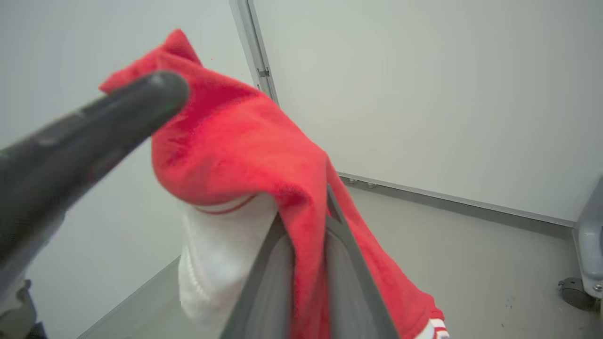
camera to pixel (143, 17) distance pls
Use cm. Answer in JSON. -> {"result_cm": 53.1}
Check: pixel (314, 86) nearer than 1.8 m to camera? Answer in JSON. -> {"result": true}
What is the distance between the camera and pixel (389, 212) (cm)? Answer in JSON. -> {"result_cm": 80.6}
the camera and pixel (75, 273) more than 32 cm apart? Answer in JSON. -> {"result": true}
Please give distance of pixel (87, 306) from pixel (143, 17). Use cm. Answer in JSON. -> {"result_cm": 74.1}
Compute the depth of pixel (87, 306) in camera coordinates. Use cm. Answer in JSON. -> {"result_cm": 56.8}
